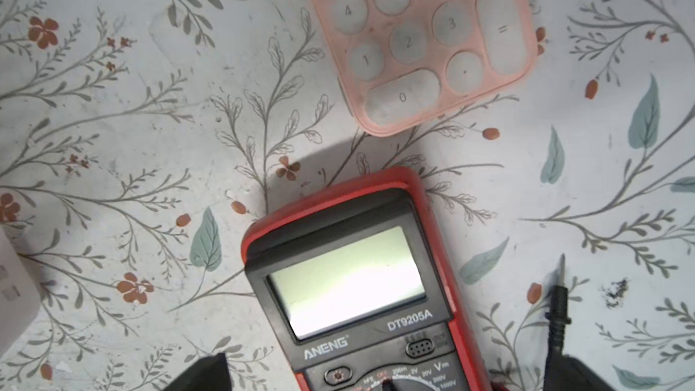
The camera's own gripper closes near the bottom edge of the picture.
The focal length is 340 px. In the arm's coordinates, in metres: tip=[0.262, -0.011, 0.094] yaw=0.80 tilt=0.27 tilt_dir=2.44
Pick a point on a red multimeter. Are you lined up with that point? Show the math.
Red multimeter: pixel (345, 283)
Spot straight below the gripper: (396, 283)
Offset right in the image ~ -0.022 m
Offset up in the image ~ 0.000 m
Image right, in the arm's axes = (cos(yaw), sin(yaw)) = (cos(0.80), sin(0.80)) = (0.697, 0.717)
Image up, in the arm's axes = (-sin(yaw), cos(yaw)) = (-0.717, 0.697)
Move = offset right * image right + offset up * image up = -0.022 * (0.697, 0.717) + 0.000 * (-0.717, 0.697) = (-0.015, -0.016) m
New position = tip + move = (0.262, -0.011) + (-0.015, -0.016) = (0.247, -0.027) m
Distance to move = sqrt((-0.015)**2 + (-0.016)**2) = 0.022 m
Lined up (within 0.02 m)? 0.022 >= 0.02, so no
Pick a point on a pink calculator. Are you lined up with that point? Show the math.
Pink calculator: pixel (420, 3)
Spot straight below the gripper: (396, 283)
Offset right in the image ~ 0.009 m
Offset up in the image ~ 0.111 m
Image right, in the arm's axes = (cos(yaw), sin(yaw)) = (cos(0.80), sin(0.80)) = (0.697, 0.717)
Image up, in the arm's axes = (-sin(yaw), cos(yaw)) = (-0.717, 0.697)
Move = offset right * image right + offset up * image up = 0.009 * (0.697, 0.717) + 0.111 * (-0.717, 0.697) = (-0.073, 0.084) m
New position = tip + move = (0.262, -0.011) + (-0.073, 0.084) = (0.189, 0.073) m
Distance to move = sqrt((-0.073)**2 + 0.084**2) = 0.111 m
Lined up (within 0.02 m)? 0.111 >= 0.02, so no
